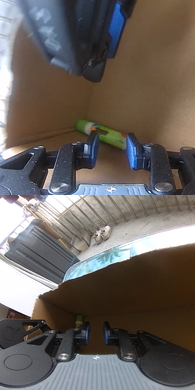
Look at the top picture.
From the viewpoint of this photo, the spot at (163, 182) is 6.4 centimetres away.
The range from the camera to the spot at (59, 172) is 7.4 centimetres.
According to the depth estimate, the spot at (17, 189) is 5.9 centimetres from the camera.
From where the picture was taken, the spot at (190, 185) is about 5.8 centimetres away.
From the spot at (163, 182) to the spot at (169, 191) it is 0.6 centimetres.
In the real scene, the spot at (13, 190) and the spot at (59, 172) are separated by 2.4 centimetres, point to point.
